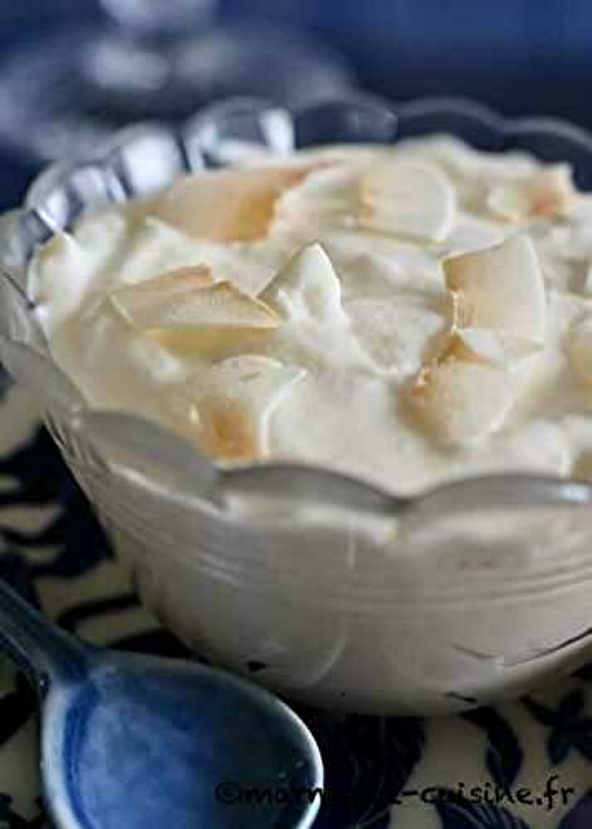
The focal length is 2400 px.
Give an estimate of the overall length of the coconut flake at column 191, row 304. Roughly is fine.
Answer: 27 mm
